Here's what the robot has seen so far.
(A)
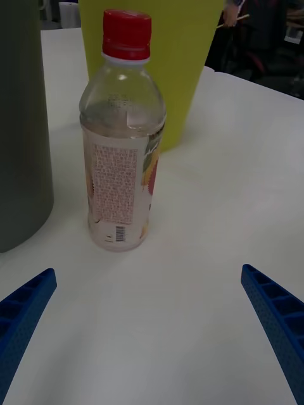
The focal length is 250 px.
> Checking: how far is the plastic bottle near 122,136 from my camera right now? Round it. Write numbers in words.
Seven inches
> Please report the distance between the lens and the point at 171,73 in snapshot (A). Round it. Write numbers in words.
Thirteen inches
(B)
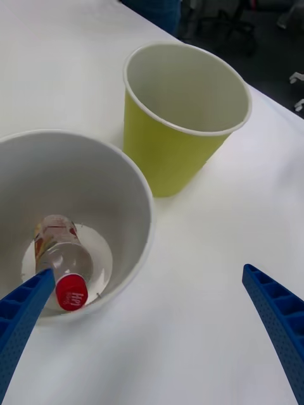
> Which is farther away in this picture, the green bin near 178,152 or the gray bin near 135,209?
The green bin
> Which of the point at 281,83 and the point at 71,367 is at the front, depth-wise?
The point at 71,367
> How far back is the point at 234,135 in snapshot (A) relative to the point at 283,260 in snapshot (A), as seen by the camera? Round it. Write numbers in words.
Eight inches
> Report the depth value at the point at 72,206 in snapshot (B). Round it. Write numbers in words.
Sixteen inches
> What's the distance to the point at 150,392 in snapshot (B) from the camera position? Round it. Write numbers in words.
Fifteen inches
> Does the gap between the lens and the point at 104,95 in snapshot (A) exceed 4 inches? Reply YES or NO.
YES
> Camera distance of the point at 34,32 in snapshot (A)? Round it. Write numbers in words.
Seven inches
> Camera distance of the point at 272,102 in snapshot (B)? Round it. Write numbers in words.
Thirty-one inches
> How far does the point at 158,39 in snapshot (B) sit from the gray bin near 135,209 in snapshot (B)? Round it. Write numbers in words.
Twenty-nine inches
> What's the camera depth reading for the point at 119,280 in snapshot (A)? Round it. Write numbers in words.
Ten inches
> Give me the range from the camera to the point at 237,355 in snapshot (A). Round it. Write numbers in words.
Eight inches
